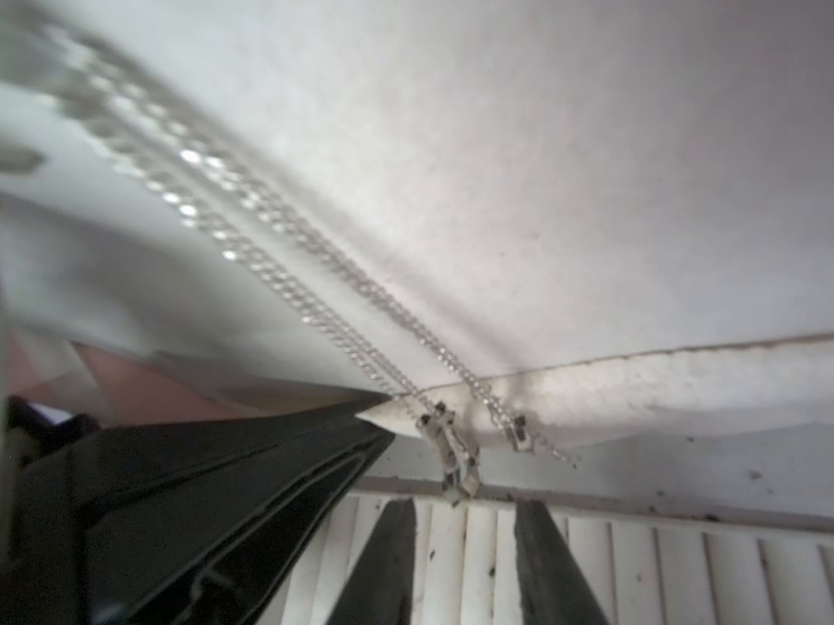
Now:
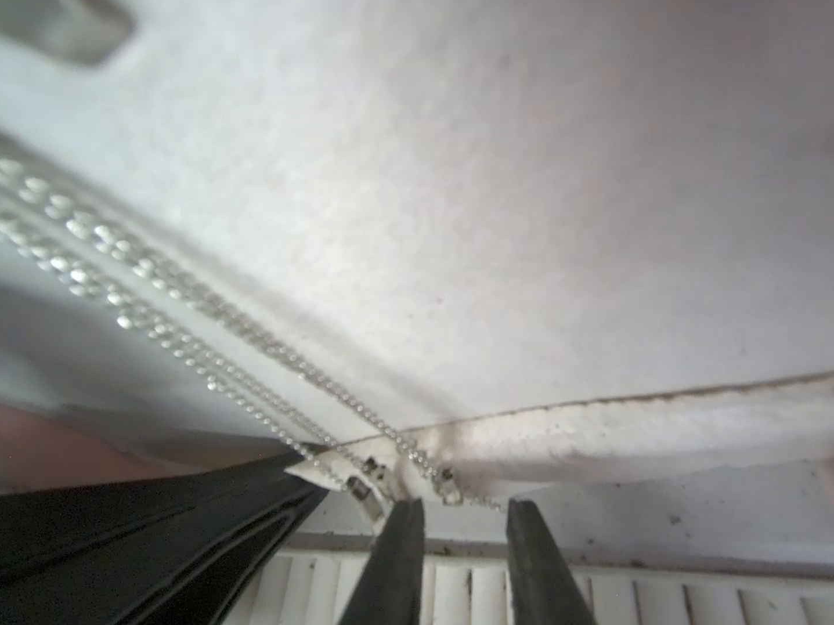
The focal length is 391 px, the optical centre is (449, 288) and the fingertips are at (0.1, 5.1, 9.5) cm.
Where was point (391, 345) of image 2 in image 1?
[475, 288]
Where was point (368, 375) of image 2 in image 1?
[445, 321]
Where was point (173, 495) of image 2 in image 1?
[261, 433]
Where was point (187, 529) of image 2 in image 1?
[274, 464]
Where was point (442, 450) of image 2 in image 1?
[512, 399]
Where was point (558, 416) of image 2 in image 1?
[638, 365]
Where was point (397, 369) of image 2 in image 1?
[476, 315]
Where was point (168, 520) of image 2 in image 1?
[257, 455]
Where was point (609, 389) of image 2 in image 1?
[698, 337]
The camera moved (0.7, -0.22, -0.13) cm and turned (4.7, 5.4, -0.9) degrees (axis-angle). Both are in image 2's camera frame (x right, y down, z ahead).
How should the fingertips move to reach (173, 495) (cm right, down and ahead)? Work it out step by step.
Same point in image 1: (261, 433)
Lens distortion: small, but non-square pixels can throw off triangulation
Depth by eye ≈ 11.9 cm
Right of the camera ≈ -8.5 cm
Down from the camera ≈ 5.9 cm
Offset = (right, down, depth) − fingertips = (-8.5, 5.9, 11.9) − (0.1, 5.1, 9.5) = (-8.6, 0.8, 2.4) cm
Would the fingertips close on that exact spot? no
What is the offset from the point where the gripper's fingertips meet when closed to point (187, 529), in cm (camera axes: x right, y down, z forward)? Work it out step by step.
Same point in image 1: (274, 464)
Lens distortion: small, but non-square pixels can throw off triangulation
Depth by eye ≈ 11.6 cm
Right of the camera ≈ -7.9 cm
Down from the camera ≈ 6.7 cm
Offset = (right, down, depth) − fingertips = (-7.9, 6.7, 11.6) − (0.1, 5.1, 9.5) = (-8.0, 1.6, 2.1) cm
Would the fingertips close on that exact spot? no
